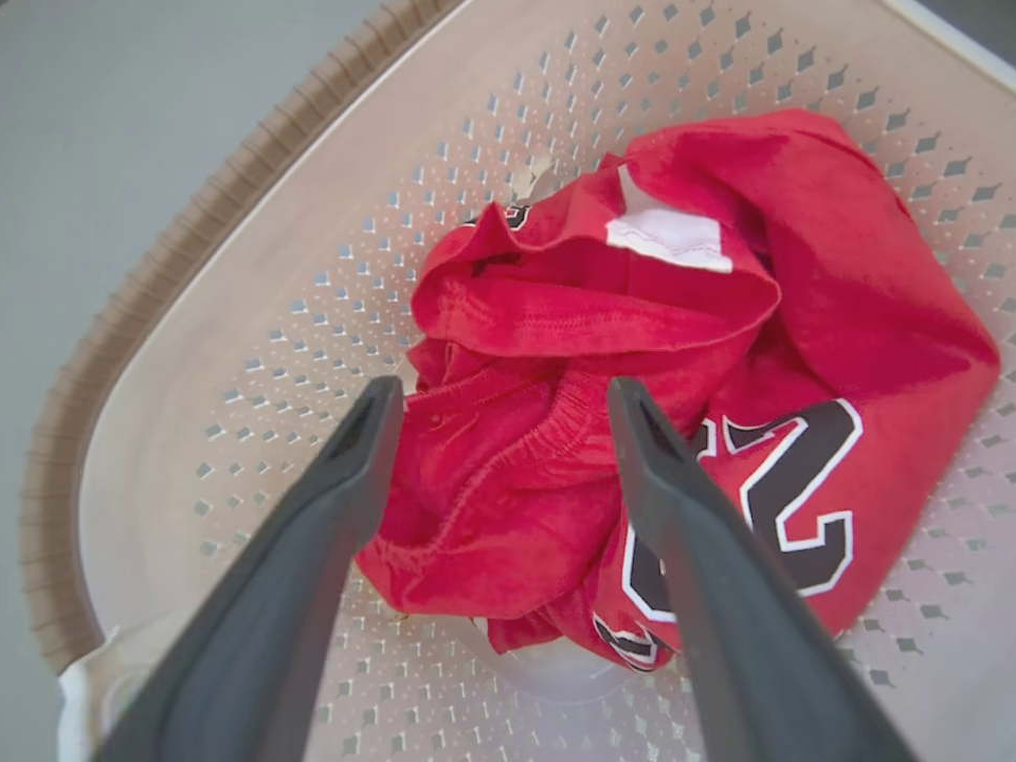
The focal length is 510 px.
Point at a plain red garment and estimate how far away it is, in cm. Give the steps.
Position in the image: (530, 465)
Edge pixels: (422, 334), (960, 446)
Size in pixels = √((960 - 422)² + (446 - 334)²) = 550 px
True size ≈ 19.8 cm
Depth = focal length × true size / size in pixels = 510 × 19.8 / 550 = 18.4 cm
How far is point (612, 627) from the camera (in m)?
0.181
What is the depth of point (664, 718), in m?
0.194
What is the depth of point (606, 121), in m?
0.208
